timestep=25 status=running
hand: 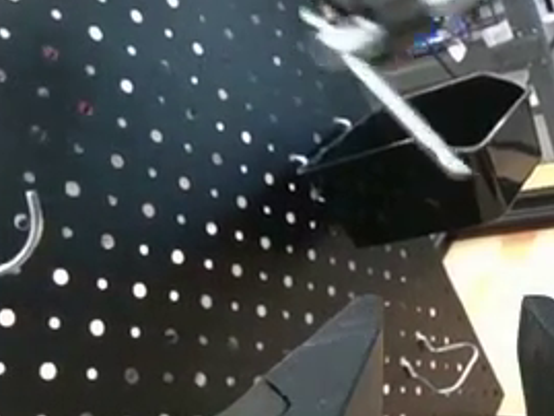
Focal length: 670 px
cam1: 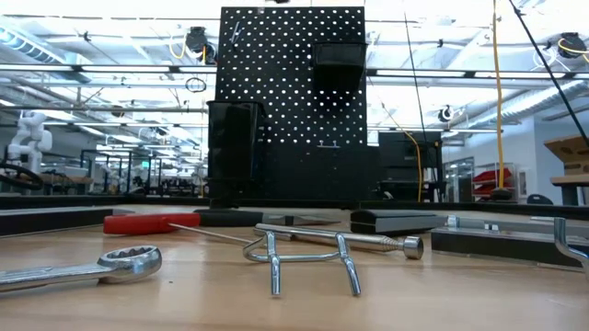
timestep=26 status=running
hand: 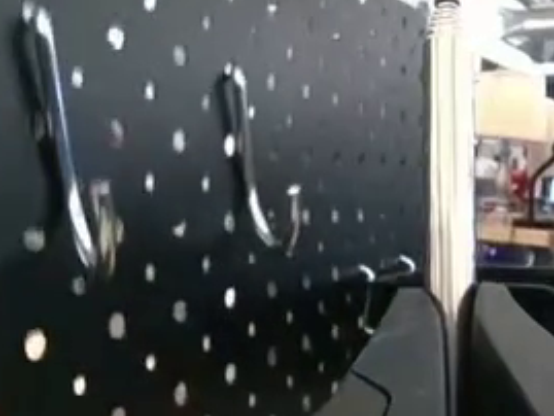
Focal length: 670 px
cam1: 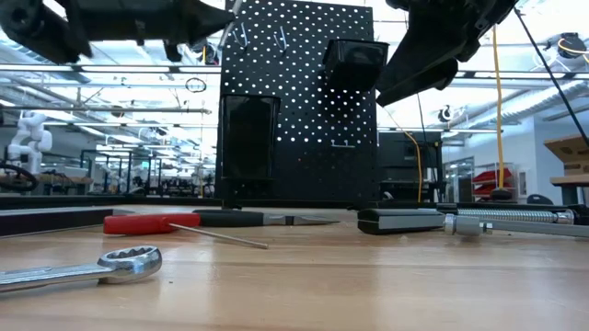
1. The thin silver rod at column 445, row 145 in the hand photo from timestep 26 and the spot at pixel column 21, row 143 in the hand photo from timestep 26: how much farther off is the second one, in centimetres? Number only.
5.8
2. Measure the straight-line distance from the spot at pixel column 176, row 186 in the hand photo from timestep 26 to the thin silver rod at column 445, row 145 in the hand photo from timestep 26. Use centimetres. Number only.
11.7
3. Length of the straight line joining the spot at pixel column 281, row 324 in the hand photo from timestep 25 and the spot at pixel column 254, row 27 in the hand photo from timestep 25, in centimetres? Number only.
16.5
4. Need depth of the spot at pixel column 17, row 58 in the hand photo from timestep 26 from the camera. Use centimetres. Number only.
16.4
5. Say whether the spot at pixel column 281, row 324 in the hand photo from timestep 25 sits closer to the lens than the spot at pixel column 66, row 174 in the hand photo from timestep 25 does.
nope
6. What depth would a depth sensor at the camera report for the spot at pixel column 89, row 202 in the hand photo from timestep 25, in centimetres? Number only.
29.5
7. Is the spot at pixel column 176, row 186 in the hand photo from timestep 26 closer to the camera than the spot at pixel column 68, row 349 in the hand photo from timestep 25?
yep
